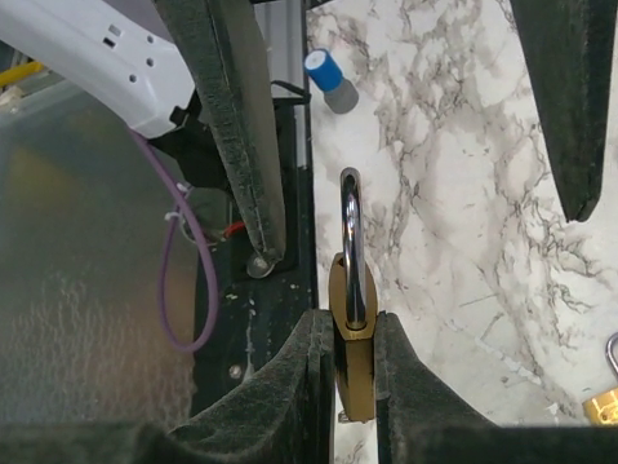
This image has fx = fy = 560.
**So how far is the surface at (478, 159) from the surface at (468, 180)?
(a) 2 cm (b) 4 cm (c) 6 cm (d) 10 cm**
a

**Depth reading at the surface at (468, 180)?
(a) 245 cm (b) 81 cm (c) 141 cm (d) 47 cm**
d

**The surface at (22, 265) is how far from the surface at (138, 202)?
(a) 49 cm (b) 18 cm (c) 29 cm**
b

**Is it the surface at (22, 265) or the surface at (245, 7) that's closer to the camera?
(a) the surface at (245, 7) (b) the surface at (22, 265)**
a

